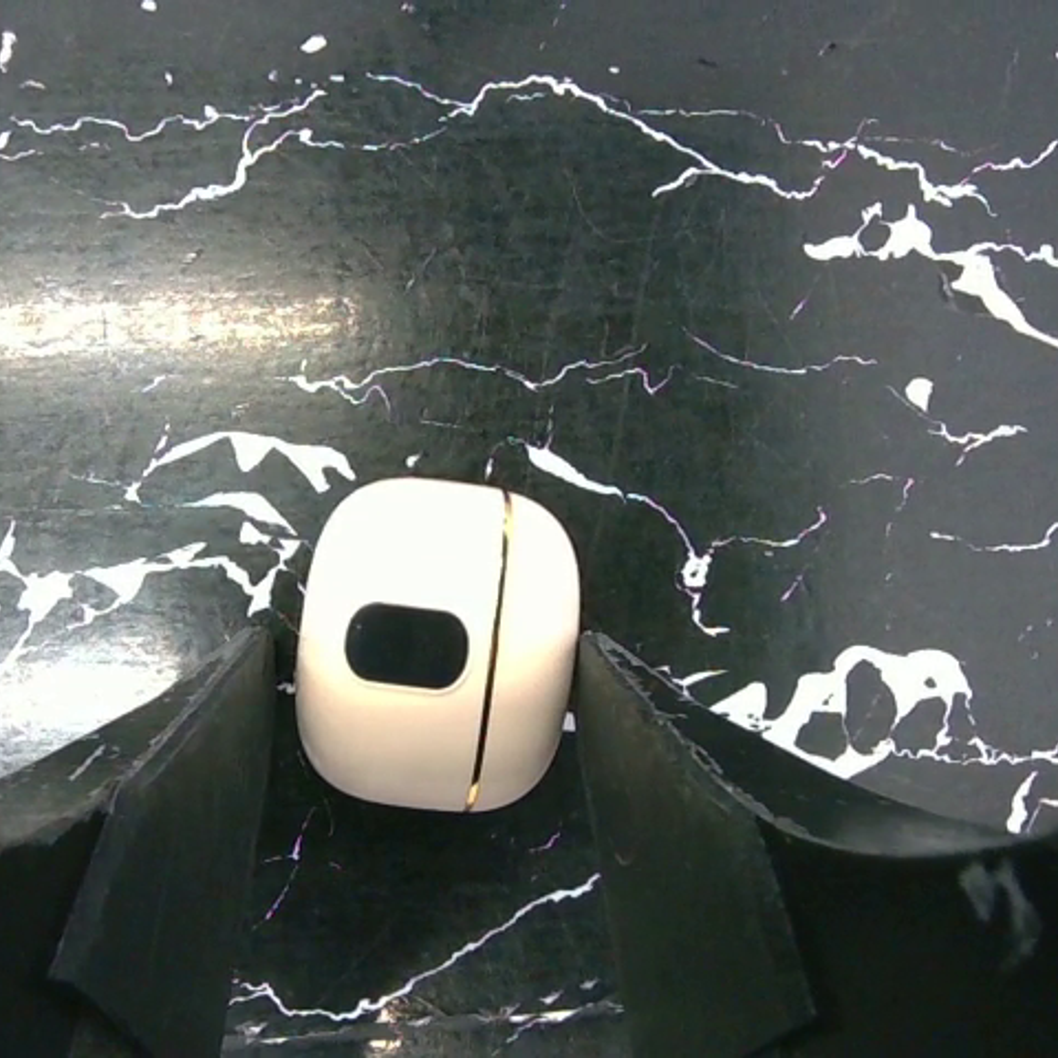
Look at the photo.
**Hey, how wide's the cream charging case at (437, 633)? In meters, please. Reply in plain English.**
A grasp on the cream charging case at (437, 633) requires a jaw opening of about 0.043 m.

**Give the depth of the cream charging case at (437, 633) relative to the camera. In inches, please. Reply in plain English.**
The camera is separated from the cream charging case at (437, 633) by 5.1 in.

